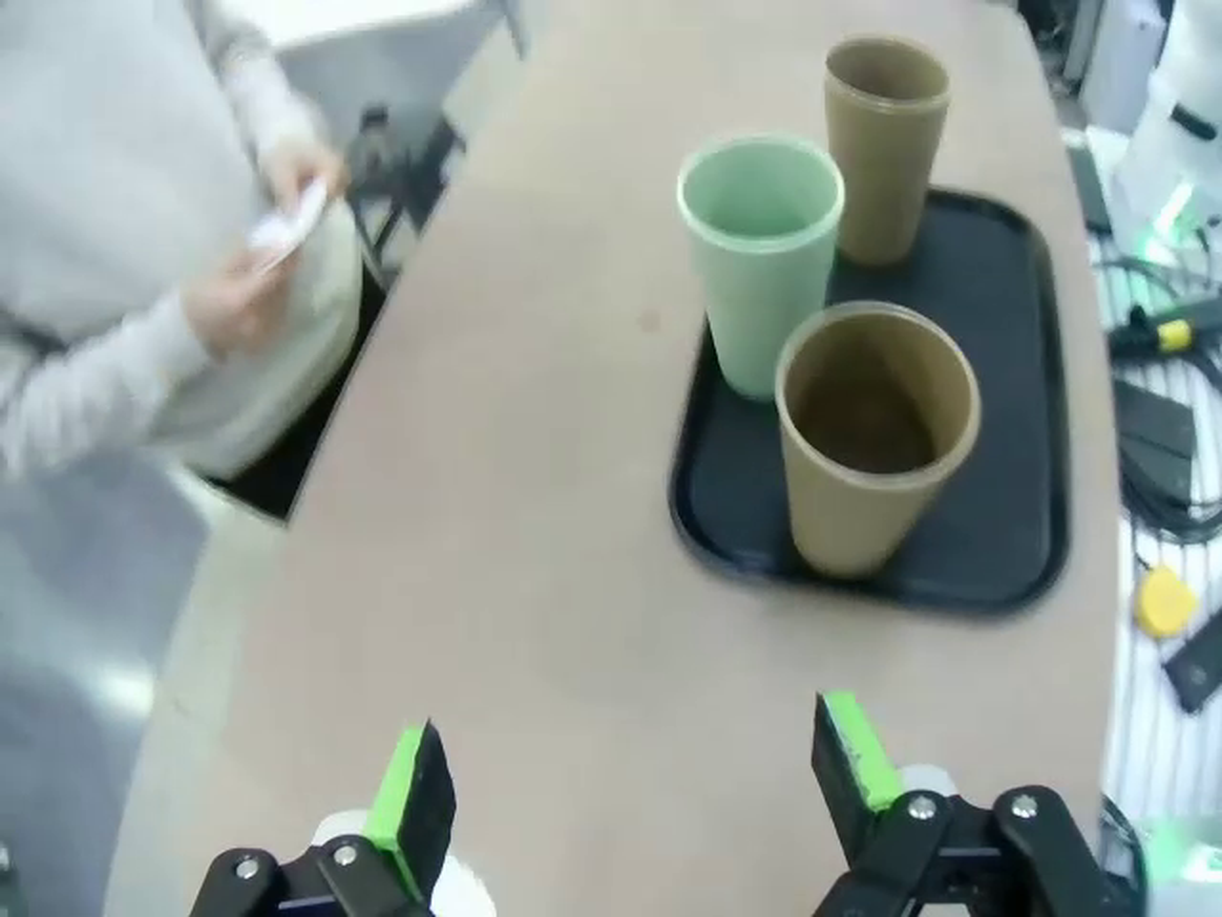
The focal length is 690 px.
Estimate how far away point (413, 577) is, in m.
0.46
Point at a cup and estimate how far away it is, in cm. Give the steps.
Position in the image: (760, 199)
Opposite edges: (695, 267), (831, 267)
Size in the image = 831 − 695 = 136 px
Actual size ≈ 7.1 cm
Distance = focal length × actual size ÷ size in the image = 690 × 7.1 ÷ 136 = 36.0 cm
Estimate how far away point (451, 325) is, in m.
0.55
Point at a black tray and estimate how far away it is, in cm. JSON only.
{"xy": [986, 549], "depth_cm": 38.3}
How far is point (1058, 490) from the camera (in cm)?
38.0
